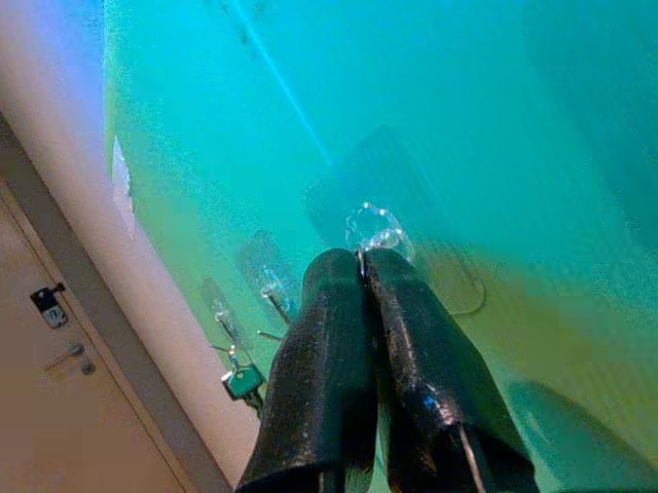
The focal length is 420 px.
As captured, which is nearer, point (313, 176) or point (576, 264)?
point (576, 264)

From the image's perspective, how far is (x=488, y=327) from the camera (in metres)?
0.11

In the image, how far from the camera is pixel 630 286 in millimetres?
79

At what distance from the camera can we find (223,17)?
12.9 cm

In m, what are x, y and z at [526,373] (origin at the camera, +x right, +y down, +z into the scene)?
(0.051, 0.034, 0.107)

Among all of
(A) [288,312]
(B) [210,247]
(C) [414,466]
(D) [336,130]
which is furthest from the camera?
(B) [210,247]

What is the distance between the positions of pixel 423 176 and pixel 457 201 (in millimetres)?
11

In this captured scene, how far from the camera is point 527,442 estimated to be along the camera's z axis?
0.12 metres

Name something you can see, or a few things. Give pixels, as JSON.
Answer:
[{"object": "ring", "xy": [372, 227]}]

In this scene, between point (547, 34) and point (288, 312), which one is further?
point (288, 312)

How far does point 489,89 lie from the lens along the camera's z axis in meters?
0.08

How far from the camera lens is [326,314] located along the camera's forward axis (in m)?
0.07

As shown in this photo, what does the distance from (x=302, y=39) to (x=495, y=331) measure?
0.09m

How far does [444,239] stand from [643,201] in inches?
1.70

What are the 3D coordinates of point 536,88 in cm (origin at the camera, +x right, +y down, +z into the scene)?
(3.7, -2.7, 7.5)

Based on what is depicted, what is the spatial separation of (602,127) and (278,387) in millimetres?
69

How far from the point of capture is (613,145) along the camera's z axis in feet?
0.23

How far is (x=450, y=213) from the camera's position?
101 mm
